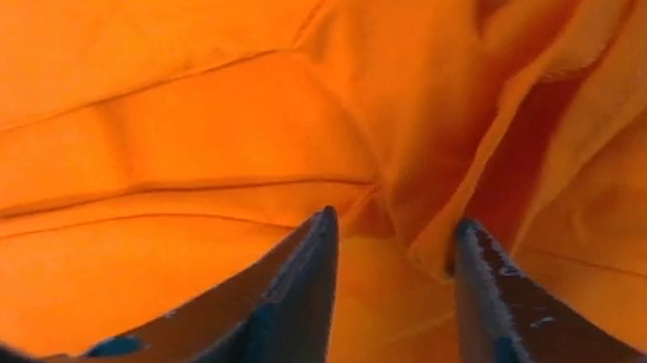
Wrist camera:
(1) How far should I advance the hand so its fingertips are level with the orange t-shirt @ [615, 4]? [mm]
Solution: Roughly 44 millimeters ahead of the tips.
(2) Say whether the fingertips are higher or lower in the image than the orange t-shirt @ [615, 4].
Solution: In the image, the fingertips appear lower than the orange t-shirt @ [615, 4].
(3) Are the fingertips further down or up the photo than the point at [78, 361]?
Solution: The fingertips are further up in the photo.
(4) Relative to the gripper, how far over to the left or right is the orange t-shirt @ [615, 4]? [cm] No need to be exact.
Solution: About 5 centimeters to the right.
